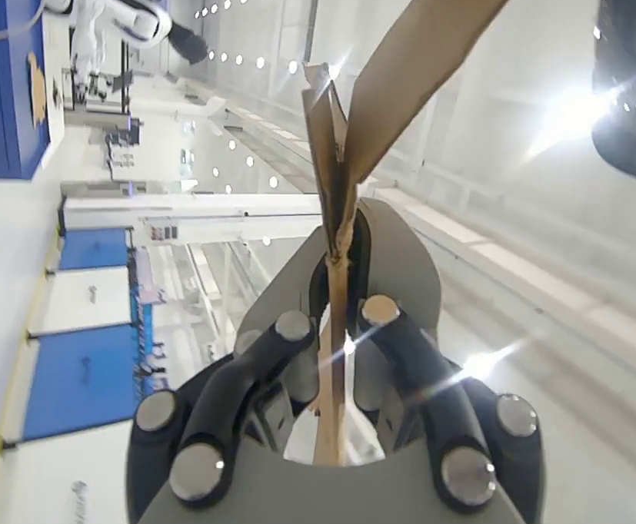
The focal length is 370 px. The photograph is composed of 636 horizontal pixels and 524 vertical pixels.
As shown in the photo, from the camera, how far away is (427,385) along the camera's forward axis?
0.244 feet

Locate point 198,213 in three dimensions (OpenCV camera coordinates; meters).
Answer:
(-1.737, -0.739, 5.554)

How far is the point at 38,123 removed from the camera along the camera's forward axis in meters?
1.271

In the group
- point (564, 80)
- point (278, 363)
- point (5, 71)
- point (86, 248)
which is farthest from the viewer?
point (86, 248)

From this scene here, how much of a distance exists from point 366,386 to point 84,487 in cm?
402.1

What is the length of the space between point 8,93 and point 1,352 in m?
3.274

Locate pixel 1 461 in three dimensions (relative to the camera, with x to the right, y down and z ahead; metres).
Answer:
(-2.531, 1.611, 2.976)

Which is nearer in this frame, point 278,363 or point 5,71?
point 278,363

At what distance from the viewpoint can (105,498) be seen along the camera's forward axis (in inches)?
122.65

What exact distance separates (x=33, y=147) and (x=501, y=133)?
12.974 feet

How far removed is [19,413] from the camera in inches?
133.74

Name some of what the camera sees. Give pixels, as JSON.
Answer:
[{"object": "carton", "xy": [453, 11]}]

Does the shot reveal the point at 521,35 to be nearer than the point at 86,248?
Yes

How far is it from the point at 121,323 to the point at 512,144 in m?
4.916

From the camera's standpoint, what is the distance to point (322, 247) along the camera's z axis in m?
0.112

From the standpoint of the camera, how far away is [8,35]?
2.908 feet

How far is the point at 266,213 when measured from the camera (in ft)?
18.708

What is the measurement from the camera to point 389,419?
0.087m
